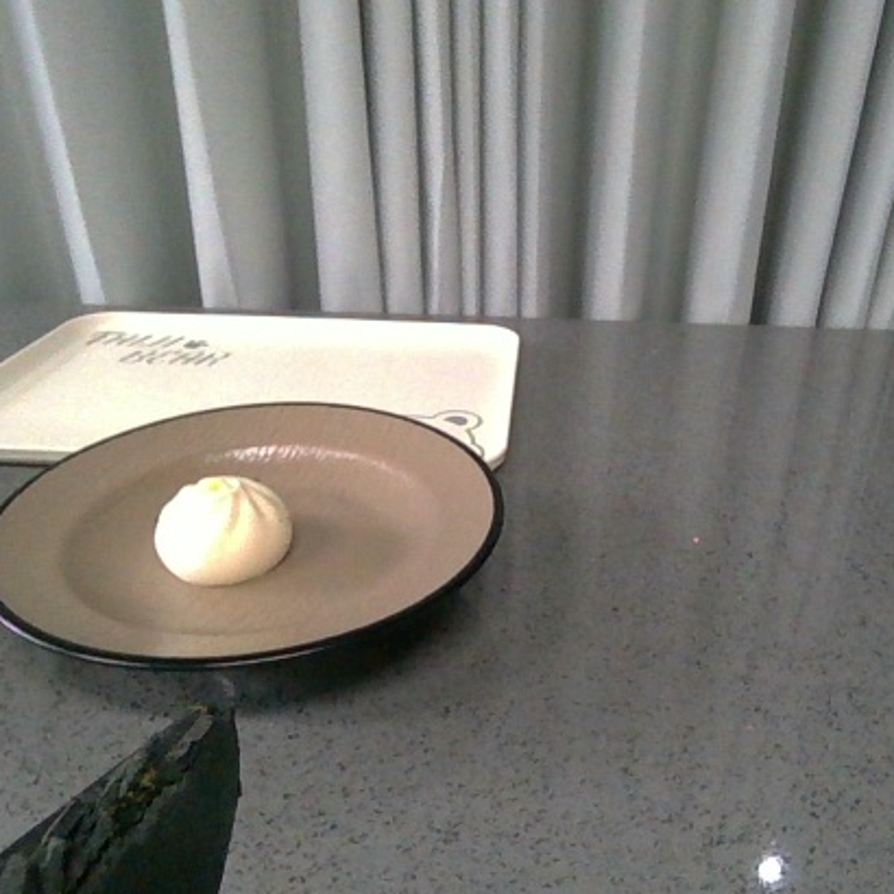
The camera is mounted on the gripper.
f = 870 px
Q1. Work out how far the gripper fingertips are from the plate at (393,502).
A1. 34.2 cm.

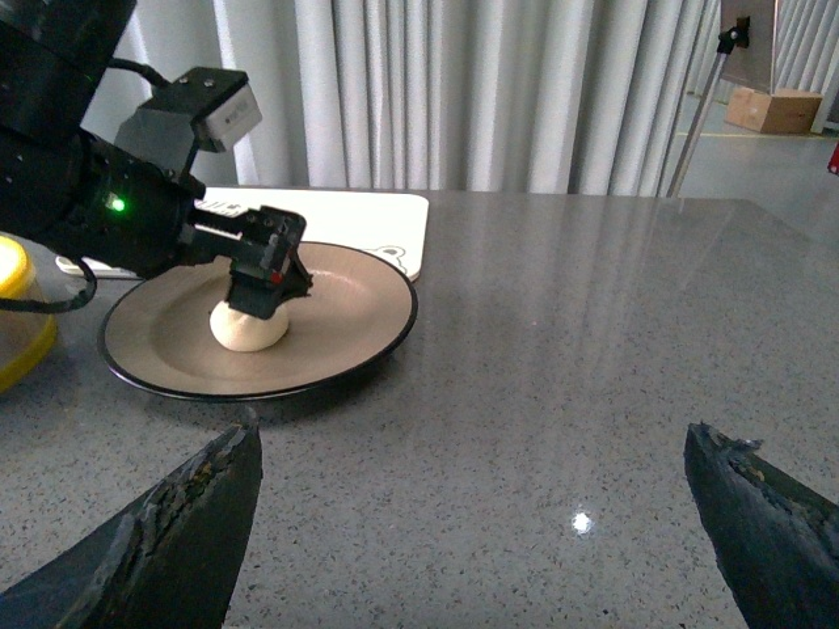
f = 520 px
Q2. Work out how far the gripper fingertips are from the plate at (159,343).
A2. 32.9 cm.

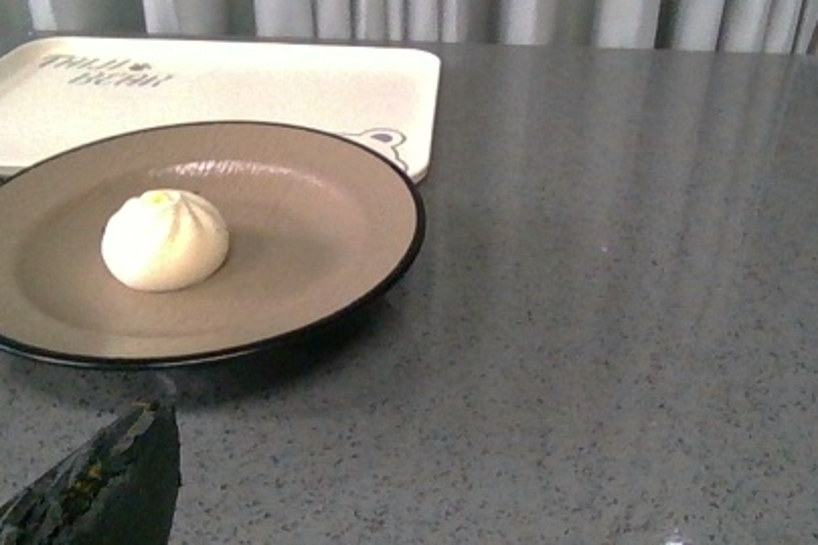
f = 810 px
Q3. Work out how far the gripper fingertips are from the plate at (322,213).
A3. 34.1 cm.

